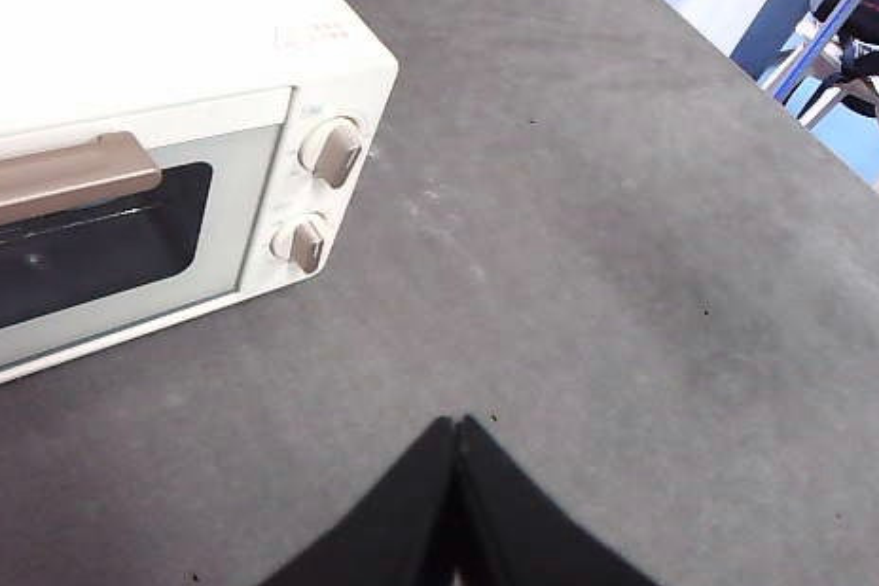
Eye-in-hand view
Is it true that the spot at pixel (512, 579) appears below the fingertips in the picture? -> yes
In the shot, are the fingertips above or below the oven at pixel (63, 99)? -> below
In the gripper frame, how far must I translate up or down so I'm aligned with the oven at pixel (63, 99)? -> 15 mm up
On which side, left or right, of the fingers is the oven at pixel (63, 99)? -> left
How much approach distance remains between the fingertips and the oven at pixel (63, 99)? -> approx. 234 mm
